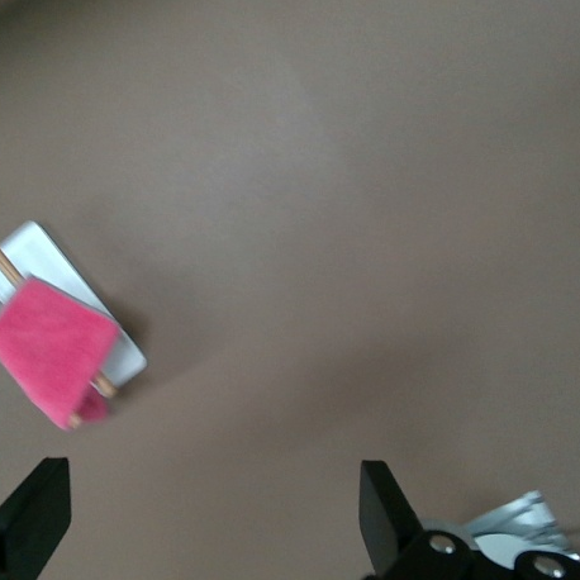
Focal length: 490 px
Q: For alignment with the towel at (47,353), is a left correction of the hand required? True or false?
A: True.
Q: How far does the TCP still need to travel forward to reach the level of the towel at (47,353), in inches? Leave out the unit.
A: 14.4
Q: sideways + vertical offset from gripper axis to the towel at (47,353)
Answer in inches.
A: left by 8.2 and down by 1.9
